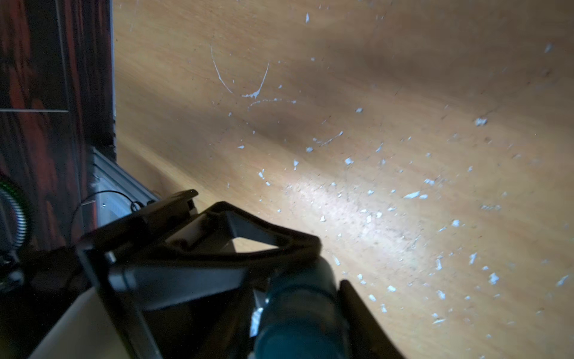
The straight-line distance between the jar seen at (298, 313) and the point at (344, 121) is 19cm.
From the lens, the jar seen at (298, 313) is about 7cm away.
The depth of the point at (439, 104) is 18cm.
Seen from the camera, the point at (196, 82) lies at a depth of 30cm.
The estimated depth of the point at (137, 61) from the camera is 34cm.
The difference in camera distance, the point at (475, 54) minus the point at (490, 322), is -4cm.
